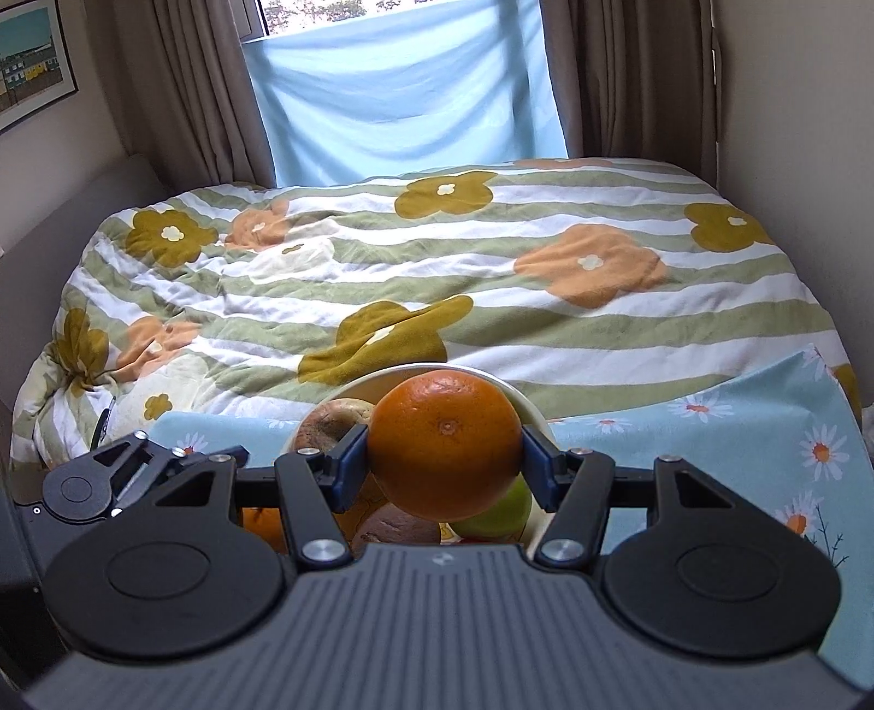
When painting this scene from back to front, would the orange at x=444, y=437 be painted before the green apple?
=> No.
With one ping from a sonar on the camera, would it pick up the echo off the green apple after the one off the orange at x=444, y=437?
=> Yes.
